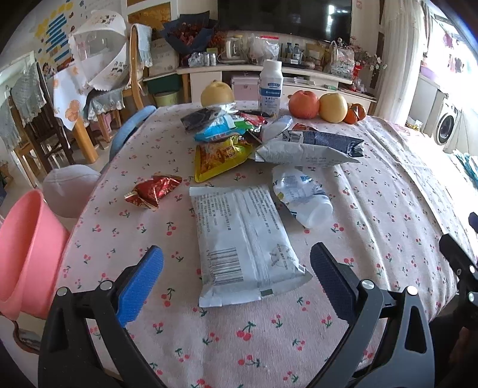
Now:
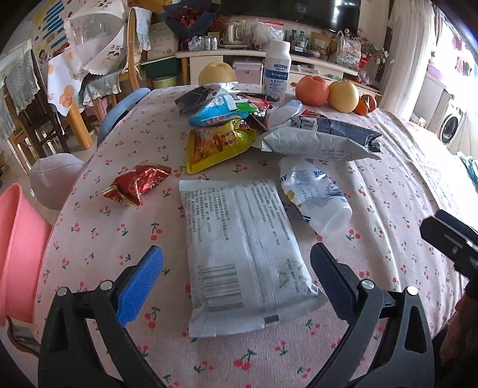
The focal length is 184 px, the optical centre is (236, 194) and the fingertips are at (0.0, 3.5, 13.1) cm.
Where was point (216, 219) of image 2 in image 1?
[221, 215]
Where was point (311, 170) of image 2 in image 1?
[298, 176]
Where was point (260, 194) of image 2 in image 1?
[255, 196]
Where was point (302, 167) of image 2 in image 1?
[291, 174]
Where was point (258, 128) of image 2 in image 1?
[254, 142]
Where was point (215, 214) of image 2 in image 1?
[220, 212]
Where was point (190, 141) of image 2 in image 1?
[196, 155]
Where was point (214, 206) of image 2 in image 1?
[218, 205]
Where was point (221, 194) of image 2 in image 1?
[224, 196]
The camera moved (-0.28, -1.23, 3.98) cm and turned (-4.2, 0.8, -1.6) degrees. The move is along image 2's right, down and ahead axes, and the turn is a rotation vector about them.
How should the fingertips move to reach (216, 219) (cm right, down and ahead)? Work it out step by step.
Same point in image 1: (221, 215)
Lens distortion: small
Without the rotation = (221, 215) rotated by (4.2, -0.8, 1.6) degrees = (218, 201)
Parallax in y = 201 - 219 = -18 px
Pixels from centre = 201 - 194 = 7 px
Depth = (focal length × move down - pixels from centre × move ahead) / parallax = (184 × (-1.23) - 7 × 3.98) / (-18) = (-226.32 - 27.86) / (-18) = -254.18 / (-18) = 14.1 cm
Right of the camera = (x - centre x) × depth / focal length = (216 - 236) × 14.1 / 184 = -1.5 cm
Down from the camera = (y - centre y) × depth / focal length = (219 - 194) × 14.1 / 184 = 1.9 cm
From the fingertips = (right, down, depth) - fingertips = (-1.5, 1.9, 14.1) - (0.0, 3.5, 13.1) = (-1.5, -1.6, 1.0) cm
Would closing now pinch that exact spot? maybe
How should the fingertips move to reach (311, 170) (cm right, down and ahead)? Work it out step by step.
Same point in image 1: (298, 176)
Lens distortion: small
Without the rotation = (298, 176) rotated by (4.2, -0.8, 1.6) degrees = (296, 164)
Parallax in x = 296 - 311 = -15 px
Pixels from centre = 296 - 236 = 60 px
Depth = (focal length × move right - pixels from centre × move ahead) / parallax = (184 × (-0.28) - 60 × 3.98) / (-15) = (-51.52 - 238.8) / (-15) = -290.32 / (-15) = 19.4 cm
Right of the camera ≈ 8.4 cm
Down from the camera ≈ -2.7 cm
From the fingertips = (right, down, depth) - fingertips = (8.4, -2.7, 19.4) - (0.0, 3.5, 13.1) = (8.4, -6.2, 6.3) cm
Would closing now pinch that exact spot? no
